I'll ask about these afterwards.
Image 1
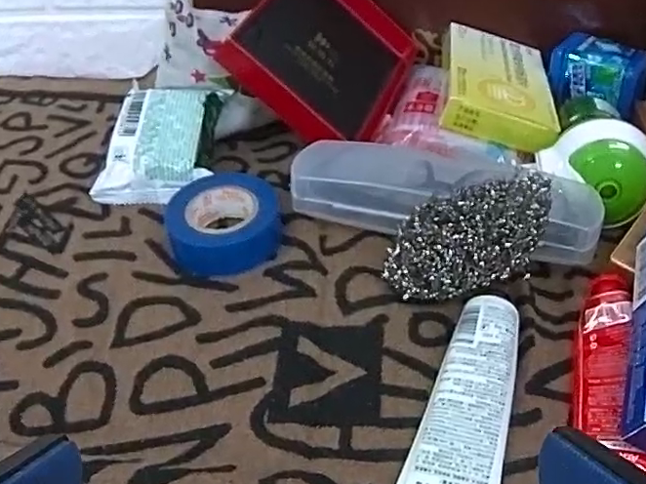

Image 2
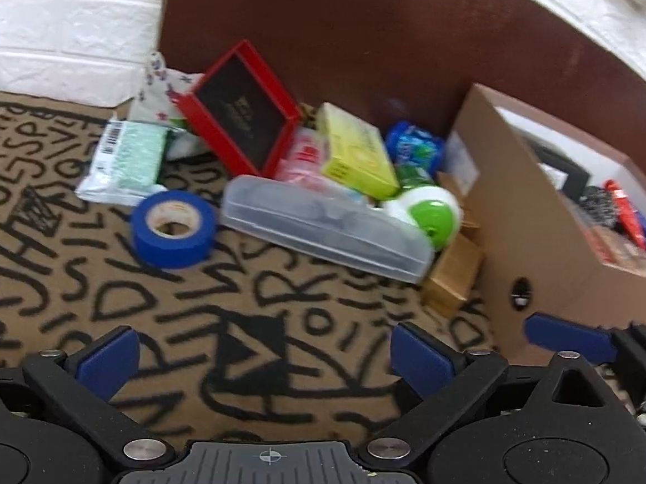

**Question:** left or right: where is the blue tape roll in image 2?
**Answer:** Left.

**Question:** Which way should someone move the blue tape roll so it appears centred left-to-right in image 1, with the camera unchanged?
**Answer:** Right.

